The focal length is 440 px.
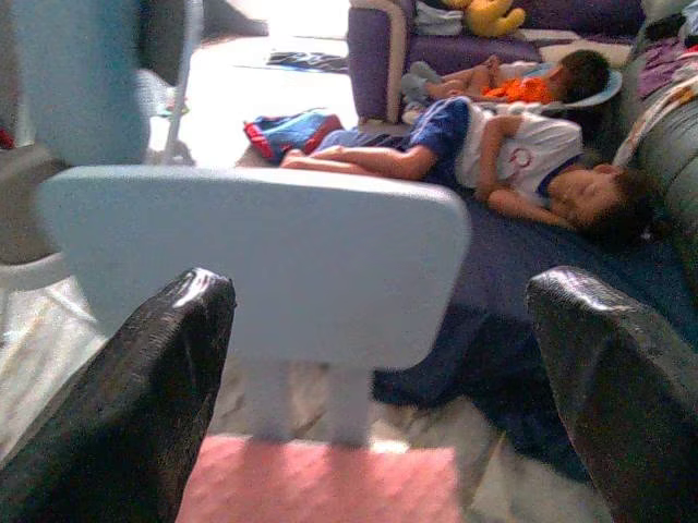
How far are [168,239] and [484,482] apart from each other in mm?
718

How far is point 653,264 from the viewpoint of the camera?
87.6cm

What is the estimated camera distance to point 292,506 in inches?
16.63

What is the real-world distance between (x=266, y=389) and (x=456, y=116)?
805 mm

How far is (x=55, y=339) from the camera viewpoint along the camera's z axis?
100.4 cm

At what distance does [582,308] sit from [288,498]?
0.425 metres

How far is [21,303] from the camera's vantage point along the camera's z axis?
1.084 m

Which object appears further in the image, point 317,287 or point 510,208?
point 510,208

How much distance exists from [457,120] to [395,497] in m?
0.840

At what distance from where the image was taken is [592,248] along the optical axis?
0.914m

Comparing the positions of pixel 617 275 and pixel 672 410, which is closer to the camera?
pixel 672 410

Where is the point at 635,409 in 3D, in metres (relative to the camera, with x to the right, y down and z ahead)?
(0.043, 0.023, 0.067)

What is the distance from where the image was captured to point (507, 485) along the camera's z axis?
0.803 metres

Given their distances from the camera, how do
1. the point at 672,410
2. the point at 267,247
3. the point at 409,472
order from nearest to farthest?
the point at 672,410 → the point at 267,247 → the point at 409,472

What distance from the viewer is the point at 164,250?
39.0 cm

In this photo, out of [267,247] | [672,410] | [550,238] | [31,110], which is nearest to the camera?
[672,410]

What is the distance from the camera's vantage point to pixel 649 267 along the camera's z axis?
86.9 centimetres

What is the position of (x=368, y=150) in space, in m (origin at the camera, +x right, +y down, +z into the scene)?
(0.042, -0.251, 1.055)

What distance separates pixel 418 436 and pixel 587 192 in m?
0.601

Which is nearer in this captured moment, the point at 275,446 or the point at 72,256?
the point at 72,256

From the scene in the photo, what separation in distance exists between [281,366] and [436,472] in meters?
0.201

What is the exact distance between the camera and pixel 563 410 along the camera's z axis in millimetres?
89

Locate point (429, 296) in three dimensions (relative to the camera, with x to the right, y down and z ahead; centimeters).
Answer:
(7.0, 3.5, 39.4)
